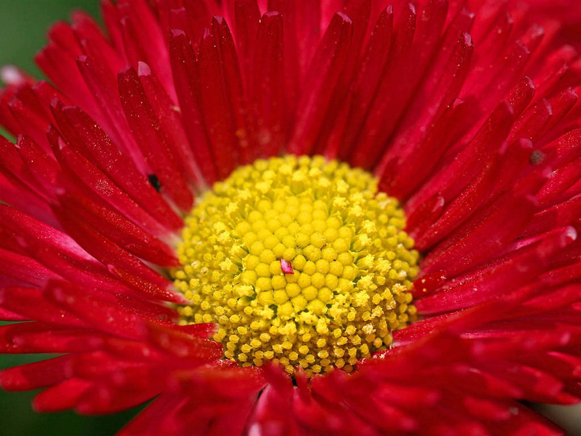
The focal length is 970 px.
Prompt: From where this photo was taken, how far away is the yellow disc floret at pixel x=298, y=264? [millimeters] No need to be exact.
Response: 52

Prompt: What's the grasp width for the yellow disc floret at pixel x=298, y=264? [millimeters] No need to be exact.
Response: 13

